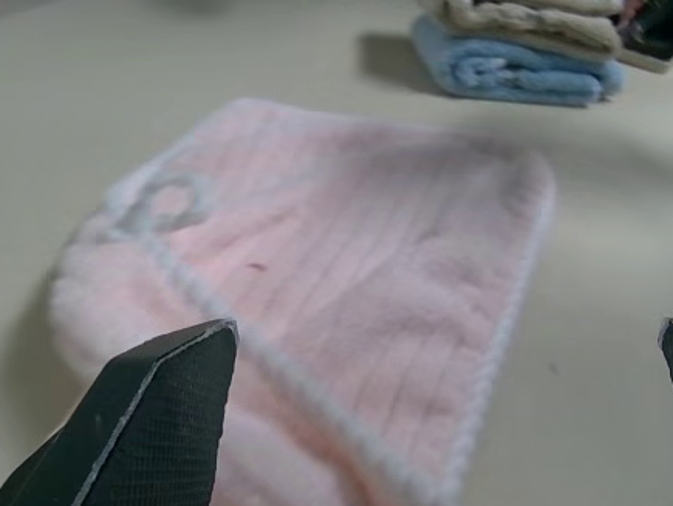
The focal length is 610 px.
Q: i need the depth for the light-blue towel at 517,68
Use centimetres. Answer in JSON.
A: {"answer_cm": 49.0}
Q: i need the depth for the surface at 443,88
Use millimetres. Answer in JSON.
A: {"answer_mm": 493}
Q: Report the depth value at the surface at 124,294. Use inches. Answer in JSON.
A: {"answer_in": 8.4}
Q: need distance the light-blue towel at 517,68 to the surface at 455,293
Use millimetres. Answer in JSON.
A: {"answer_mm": 291}
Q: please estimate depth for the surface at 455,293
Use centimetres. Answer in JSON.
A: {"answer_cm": 27.1}
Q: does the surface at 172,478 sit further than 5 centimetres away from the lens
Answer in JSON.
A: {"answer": true}
